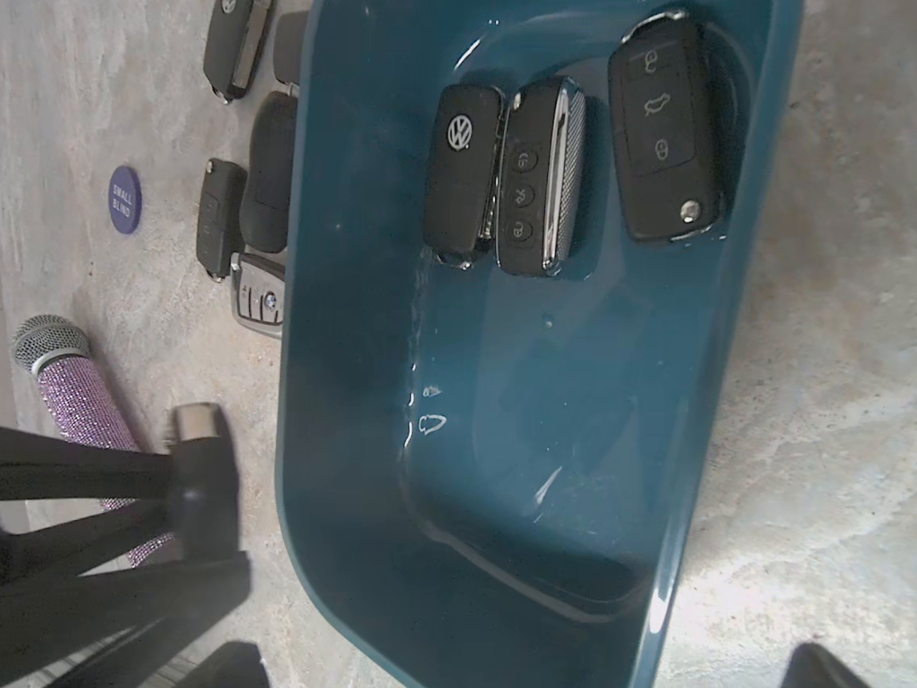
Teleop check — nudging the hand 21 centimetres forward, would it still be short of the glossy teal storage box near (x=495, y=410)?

No.

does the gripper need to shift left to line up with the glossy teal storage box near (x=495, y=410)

Yes.

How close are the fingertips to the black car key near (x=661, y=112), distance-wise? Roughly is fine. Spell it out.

Fifteen centimetres.

